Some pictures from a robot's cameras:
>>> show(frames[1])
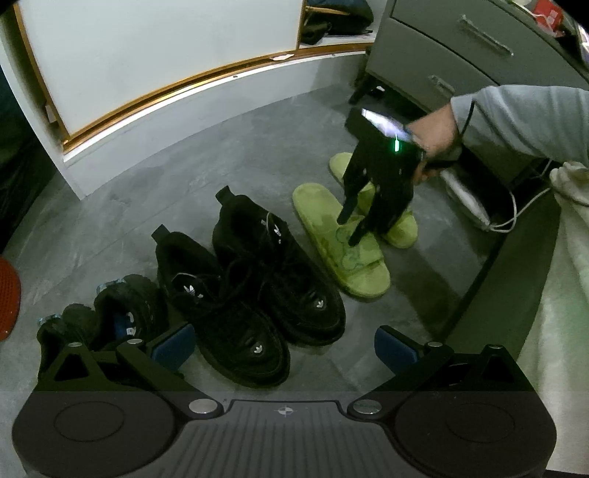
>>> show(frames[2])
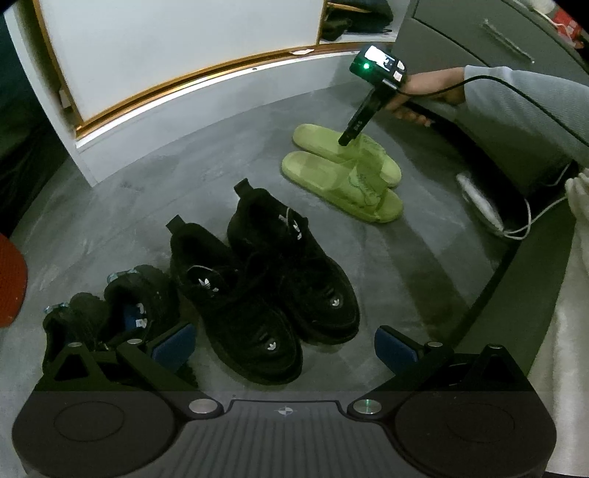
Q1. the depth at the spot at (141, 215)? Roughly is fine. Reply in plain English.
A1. The spot at (141, 215) is at a depth of 445 millimeters.

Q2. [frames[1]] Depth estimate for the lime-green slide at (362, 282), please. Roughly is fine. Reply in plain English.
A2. The distance between the lens and the lime-green slide at (362, 282) is 415 millimeters.

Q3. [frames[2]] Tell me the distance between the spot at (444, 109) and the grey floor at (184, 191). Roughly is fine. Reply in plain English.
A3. distance from the spot at (444, 109) to the grey floor at (184, 191) is roughly 464 millimeters

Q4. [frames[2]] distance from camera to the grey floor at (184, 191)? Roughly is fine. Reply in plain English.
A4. In camera coordinates, the grey floor at (184, 191) has a depth of 471 millimeters.

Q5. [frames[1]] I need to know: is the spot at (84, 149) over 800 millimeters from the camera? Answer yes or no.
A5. no

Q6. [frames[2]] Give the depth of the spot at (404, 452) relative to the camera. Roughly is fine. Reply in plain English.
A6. The spot at (404, 452) appears at a camera distance of 42 millimeters.

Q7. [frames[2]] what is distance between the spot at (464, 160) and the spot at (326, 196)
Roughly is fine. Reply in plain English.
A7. The distance from the spot at (464, 160) to the spot at (326, 196) is 458 millimeters.

